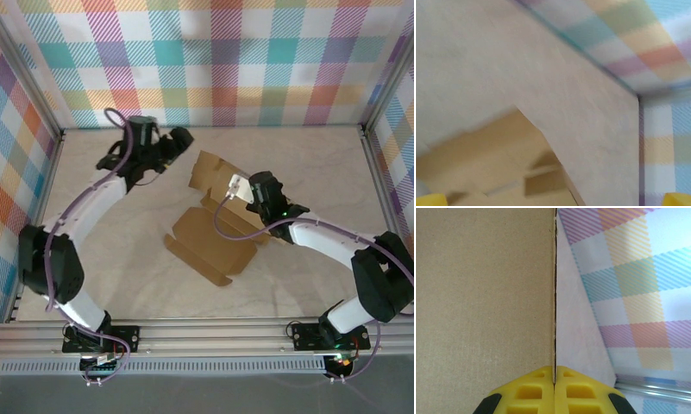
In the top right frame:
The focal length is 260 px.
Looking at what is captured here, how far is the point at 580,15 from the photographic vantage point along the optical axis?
1.610 ft

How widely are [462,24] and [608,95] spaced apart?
400 millimetres

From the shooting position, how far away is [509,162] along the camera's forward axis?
237mm

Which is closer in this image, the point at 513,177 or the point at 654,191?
the point at 513,177

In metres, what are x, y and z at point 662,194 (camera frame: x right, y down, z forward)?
(0.315, 0.262, 0.725)

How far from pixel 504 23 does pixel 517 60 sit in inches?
2.43

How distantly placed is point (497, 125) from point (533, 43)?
0.276 m

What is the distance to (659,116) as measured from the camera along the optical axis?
2.641ft

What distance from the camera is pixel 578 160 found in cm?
50.7

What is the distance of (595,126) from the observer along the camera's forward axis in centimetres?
57.4

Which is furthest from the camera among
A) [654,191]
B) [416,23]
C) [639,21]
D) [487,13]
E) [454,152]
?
[654,191]

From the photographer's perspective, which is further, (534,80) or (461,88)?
(534,80)

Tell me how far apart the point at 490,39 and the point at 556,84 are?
0.157 metres

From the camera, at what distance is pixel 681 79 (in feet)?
2.326

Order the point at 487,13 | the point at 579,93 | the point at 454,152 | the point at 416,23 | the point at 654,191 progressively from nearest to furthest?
the point at 454,152 < the point at 416,23 < the point at 487,13 < the point at 579,93 < the point at 654,191

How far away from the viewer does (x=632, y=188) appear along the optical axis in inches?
26.30

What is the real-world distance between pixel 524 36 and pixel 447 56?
0.502 feet

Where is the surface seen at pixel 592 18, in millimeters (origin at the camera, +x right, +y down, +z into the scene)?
(75, -163, 497)

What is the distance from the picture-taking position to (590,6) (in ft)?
1.531

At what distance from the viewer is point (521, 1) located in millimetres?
462

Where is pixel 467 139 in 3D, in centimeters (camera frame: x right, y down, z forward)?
(-7.5, 3.2, 21.9)

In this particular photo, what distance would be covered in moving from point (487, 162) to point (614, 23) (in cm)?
38.8

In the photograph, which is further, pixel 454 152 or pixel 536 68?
pixel 536 68
